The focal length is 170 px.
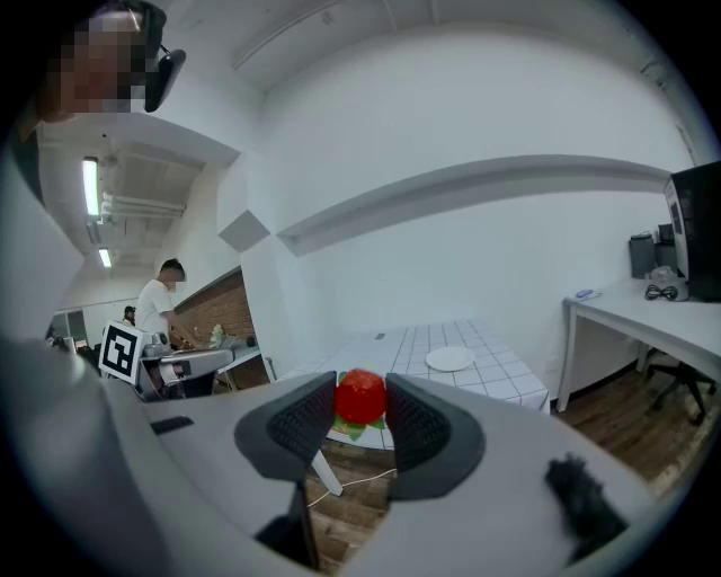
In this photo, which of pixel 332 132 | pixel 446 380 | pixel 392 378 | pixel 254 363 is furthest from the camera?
pixel 254 363

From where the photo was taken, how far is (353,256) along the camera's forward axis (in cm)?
96.7

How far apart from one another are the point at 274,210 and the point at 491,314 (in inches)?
54.44

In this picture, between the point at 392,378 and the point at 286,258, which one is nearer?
the point at 392,378

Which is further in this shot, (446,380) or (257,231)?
(257,231)

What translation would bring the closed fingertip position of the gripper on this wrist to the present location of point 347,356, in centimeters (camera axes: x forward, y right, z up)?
(57.9, -5.7, -23.7)

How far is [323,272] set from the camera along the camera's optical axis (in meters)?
1.044

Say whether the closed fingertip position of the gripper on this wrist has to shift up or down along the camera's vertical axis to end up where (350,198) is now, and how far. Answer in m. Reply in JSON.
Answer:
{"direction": "up", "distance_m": 0.493}

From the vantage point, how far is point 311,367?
0.628 metres

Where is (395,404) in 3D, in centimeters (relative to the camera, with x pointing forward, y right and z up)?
(9.0, 2.0, -7.0)

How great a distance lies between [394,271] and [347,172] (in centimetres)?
57.0

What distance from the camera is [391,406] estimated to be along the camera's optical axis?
0.094 metres

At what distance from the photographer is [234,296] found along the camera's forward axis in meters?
1.459

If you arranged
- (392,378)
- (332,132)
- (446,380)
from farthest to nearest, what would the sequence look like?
(332,132), (446,380), (392,378)

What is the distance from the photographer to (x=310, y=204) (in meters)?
0.853

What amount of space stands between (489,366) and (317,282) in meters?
0.976

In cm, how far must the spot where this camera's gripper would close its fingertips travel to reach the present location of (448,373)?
42.4

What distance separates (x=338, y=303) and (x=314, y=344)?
33.4 centimetres

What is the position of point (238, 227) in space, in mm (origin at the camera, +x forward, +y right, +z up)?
(888, -776, 381)

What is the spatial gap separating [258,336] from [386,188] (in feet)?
4.023

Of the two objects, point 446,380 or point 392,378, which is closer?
point 392,378

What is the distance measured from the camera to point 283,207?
0.919 meters

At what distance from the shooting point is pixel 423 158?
63.8 centimetres

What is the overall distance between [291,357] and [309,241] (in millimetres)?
748

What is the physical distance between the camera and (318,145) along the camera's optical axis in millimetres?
808

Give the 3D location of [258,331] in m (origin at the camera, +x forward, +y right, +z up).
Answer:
(1.060, -0.728, -0.307)

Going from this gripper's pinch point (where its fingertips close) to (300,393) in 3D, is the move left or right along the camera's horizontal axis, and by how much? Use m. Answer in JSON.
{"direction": "left", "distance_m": 0.025}
